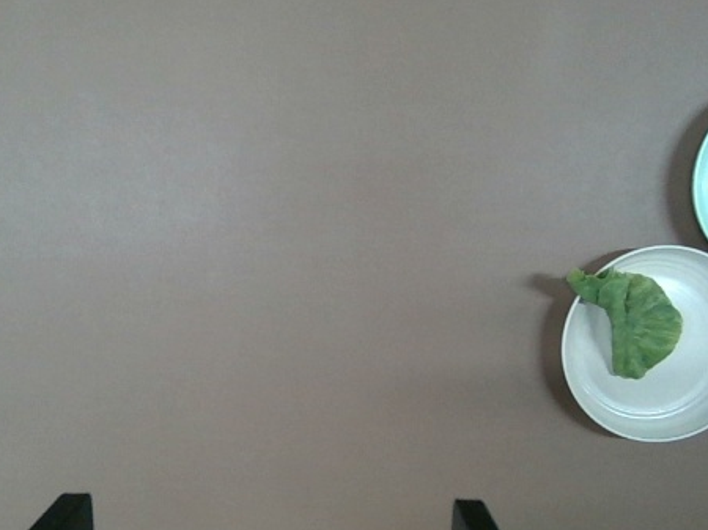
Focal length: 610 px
**Question:** How far away from the viewer does the lettuce leaf sit? In cm, please. It may not be in the frame, in which case answer "skip".
**Answer:** 62.4 cm.

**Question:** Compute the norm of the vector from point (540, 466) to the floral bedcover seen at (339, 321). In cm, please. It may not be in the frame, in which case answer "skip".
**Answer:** skip

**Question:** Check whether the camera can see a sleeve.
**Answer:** No.

**Question:** Can you tell how far point (250, 11) is from the camera? In cm, please.
**Answer:** 61.1 cm.

